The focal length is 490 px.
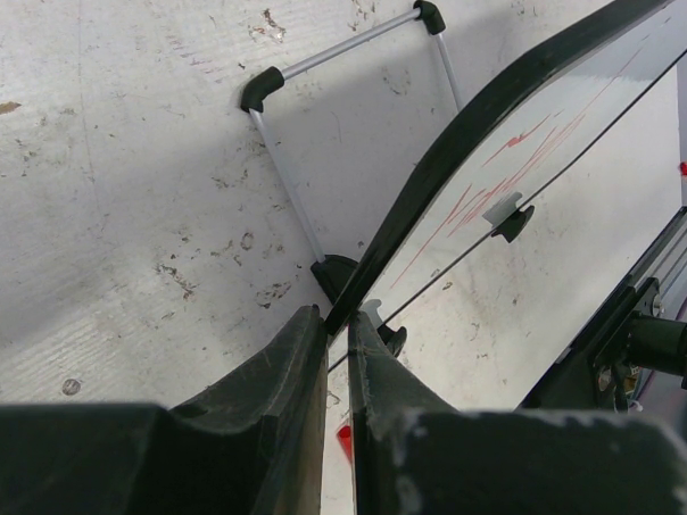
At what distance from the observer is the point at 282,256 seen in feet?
0.856

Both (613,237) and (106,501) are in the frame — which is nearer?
(106,501)

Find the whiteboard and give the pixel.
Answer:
[510, 144]

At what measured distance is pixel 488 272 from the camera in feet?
1.266

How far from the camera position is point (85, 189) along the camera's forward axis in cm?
19.7

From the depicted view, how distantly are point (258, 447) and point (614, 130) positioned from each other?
0.565 meters

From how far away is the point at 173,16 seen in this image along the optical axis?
8.37 inches

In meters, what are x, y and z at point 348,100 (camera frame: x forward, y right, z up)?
(0.279, 0.003, 0.089)

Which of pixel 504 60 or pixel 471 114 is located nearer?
pixel 471 114

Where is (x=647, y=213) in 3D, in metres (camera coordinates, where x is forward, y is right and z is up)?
(0.601, 0.379, 0.055)

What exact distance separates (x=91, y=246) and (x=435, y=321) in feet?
0.753

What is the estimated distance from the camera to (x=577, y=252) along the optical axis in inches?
19.11

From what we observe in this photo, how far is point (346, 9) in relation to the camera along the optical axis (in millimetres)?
271

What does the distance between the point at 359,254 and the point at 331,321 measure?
0.543 ft

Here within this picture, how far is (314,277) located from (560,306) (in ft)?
0.993

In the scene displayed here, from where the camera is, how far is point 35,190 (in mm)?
187

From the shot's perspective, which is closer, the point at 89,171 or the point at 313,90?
the point at 89,171

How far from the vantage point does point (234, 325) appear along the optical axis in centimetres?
24.7
